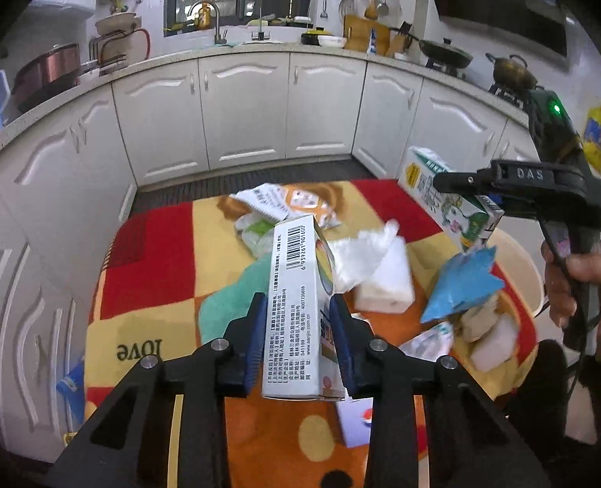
Q: Give me the direct distance from the green cloth at (x=232, y=301) to the printed snack bag at (x=286, y=202).
A: 6.0 in
Q: Of the surface at (x=219, y=55) and the worktop at (x=147, y=270), which has the smaller depth?
A: The worktop at (x=147, y=270), I think.
Q: Estimate the distance from the camera to the white box at (x=296, y=312).
A: I'd estimate 4.1 in.
